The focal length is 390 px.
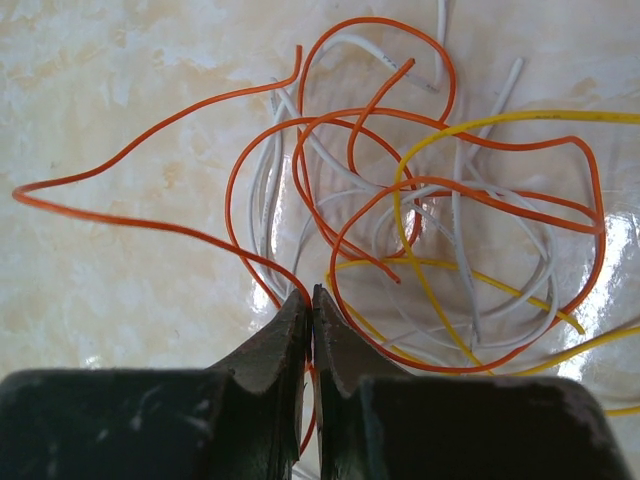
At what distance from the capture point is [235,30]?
6.84 inches

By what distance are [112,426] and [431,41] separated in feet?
0.49

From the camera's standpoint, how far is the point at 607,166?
0.12m

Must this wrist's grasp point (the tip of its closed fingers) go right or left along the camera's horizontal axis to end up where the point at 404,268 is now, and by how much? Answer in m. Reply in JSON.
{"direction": "right", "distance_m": 0.037}

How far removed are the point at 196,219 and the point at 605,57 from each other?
0.571ft

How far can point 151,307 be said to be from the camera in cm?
21.5

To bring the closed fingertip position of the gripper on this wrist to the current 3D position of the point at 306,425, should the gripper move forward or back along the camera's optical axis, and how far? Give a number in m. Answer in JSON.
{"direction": "forward", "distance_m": 0.036}

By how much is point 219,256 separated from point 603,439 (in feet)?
0.58

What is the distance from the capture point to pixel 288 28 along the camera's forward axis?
0.16 metres

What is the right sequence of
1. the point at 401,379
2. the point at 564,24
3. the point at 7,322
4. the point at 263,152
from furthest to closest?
the point at 7,322
the point at 263,152
the point at 564,24
the point at 401,379

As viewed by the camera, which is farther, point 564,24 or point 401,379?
point 564,24

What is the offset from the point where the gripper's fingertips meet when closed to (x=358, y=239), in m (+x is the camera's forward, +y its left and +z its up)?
(0.012, -0.020, 0.022)

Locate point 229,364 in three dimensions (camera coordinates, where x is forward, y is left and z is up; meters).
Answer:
(0.078, 0.018, -0.024)

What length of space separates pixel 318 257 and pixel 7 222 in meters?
0.23

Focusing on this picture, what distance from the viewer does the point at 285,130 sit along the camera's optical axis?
0.555 ft

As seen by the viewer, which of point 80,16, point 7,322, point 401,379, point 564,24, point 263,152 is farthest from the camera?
point 7,322

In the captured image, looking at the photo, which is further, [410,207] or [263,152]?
[263,152]

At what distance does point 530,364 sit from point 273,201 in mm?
121

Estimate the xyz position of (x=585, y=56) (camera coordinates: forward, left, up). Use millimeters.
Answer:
(123, -84, 59)

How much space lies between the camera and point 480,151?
0.455 feet

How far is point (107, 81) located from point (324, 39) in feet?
0.42

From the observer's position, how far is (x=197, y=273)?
199 mm

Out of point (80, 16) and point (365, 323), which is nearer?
point (365, 323)

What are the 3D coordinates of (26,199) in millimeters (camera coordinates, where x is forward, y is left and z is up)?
(251, 190, 28)

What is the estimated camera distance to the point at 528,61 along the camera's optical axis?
0.13m

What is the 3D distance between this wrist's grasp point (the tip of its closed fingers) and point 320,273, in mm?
23

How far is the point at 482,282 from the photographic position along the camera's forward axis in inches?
5.64
